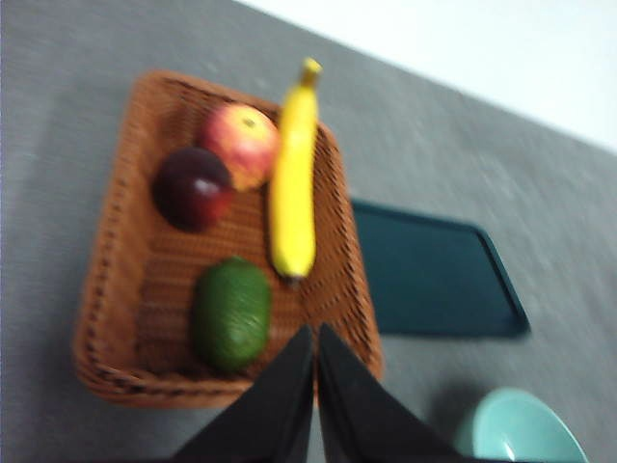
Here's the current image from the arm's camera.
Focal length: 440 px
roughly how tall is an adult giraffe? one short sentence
An adult giraffe is about 5 meters tall.

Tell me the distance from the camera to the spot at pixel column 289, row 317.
Around 0.363 meters.

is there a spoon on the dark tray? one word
No

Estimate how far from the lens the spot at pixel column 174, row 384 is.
That's 0.242 meters.

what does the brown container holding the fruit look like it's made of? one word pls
Wicker

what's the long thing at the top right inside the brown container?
a yellow banana

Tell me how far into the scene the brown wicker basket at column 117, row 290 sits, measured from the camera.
It's 0.270 meters away.

